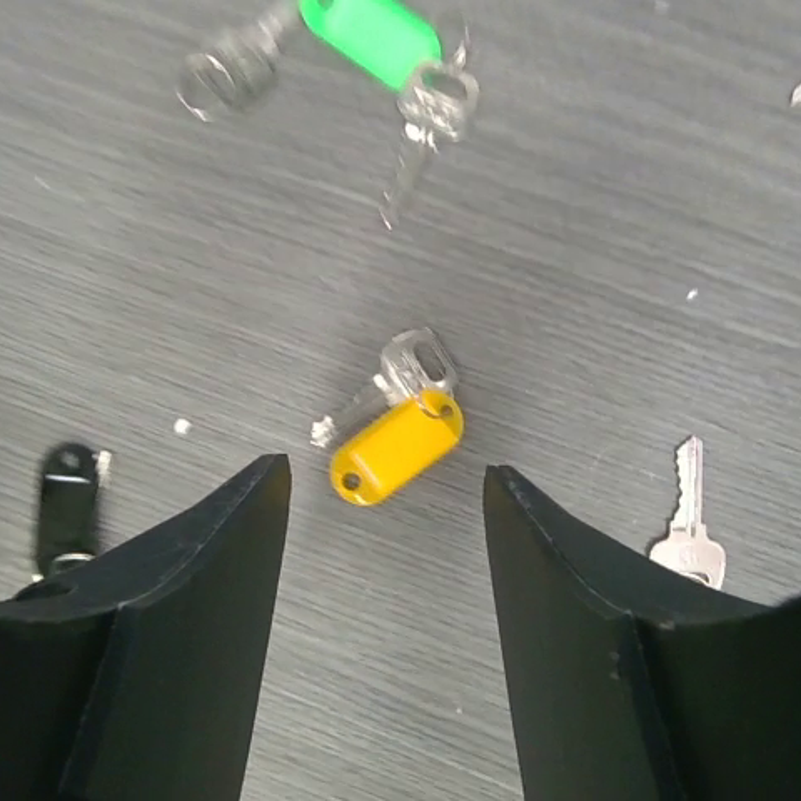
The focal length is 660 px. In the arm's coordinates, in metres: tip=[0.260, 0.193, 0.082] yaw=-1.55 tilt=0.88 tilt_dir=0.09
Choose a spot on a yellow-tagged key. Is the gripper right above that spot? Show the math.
Yellow-tagged key: at (416, 433)
Spot straight below the gripper: (402, 455)
Gap right in the picture ~ 0.005 m
Gap up in the picture ~ 0.008 m
Picture right, in the arm's axes = (cos(yaw), sin(yaw)) = (cos(-1.55), sin(-1.55)) = (0.021, -1.000)
Picture up, in the arm's axes = (-sin(yaw), cos(yaw)) = (1.000, 0.021)
Move = gap right * picture right + gap up * picture up = 0.005 * (0.021, -1.000) + 0.008 * (1.000, 0.021) = (0.008, -0.005) m
Goal = tip + move = (0.260, 0.193) + (0.008, -0.005) = (0.268, 0.188) m
Length of the move = sqrt(0.008**2 + (-0.005)**2) = 0.009 m
Lined up (within 0.02 m)? 0.009 < 0.02, so yes
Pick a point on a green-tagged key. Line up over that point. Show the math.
Green-tagged key: at (379, 34)
Spot straight below the gripper: (402, 455)
Gap right in the picture ~ -0.007 m
Gap up in the picture ~ 0.133 m
Picture right, in the arm's axes = (cos(yaw), sin(yaw)) = (cos(-1.55), sin(-1.55)) = (0.021, -1.000)
Picture up, in the arm's axes = (-sin(yaw), cos(yaw)) = (1.000, 0.021)
Move = gap right * picture right + gap up * picture up = -0.007 * (0.021, -1.000) + 0.133 * (1.000, 0.021) = (0.133, 0.010) m
Goal = tip + move = (0.260, 0.193) + (0.133, 0.010) = (0.393, 0.203) m
Length of the move = sqrt(0.133**2 + 0.010**2) = 0.133 m
Lined up before the move (within 0.02 m)? 0.133 >= 0.02, so no
